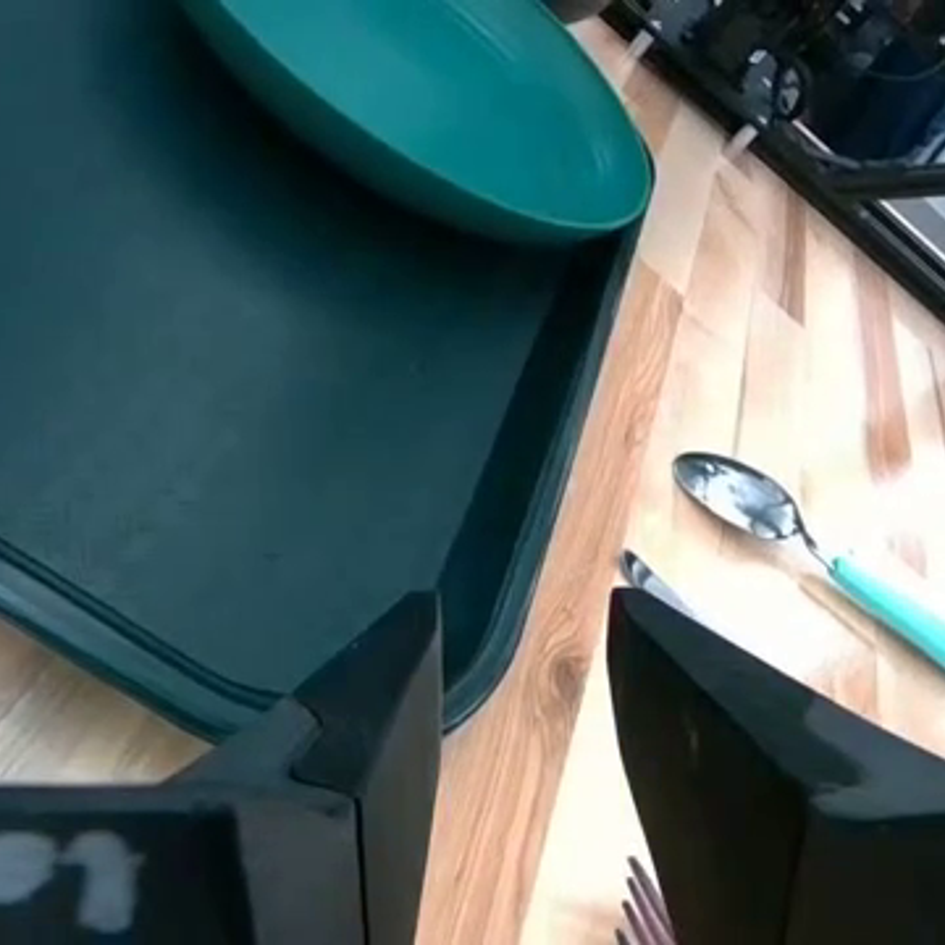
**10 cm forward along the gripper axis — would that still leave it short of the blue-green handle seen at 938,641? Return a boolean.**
true

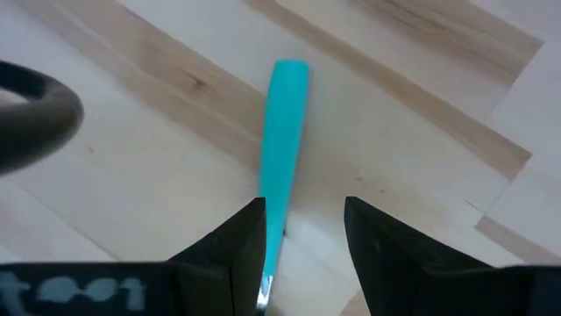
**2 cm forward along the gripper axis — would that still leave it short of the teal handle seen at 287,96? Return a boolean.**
true

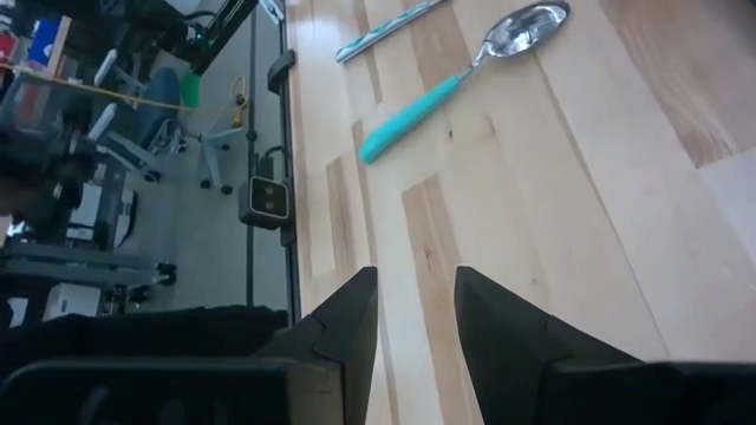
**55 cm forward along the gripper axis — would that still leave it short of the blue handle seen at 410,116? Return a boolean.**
false

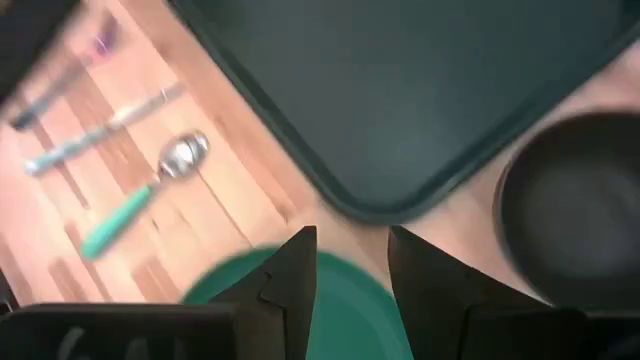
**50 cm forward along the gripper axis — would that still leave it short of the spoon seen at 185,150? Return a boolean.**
false

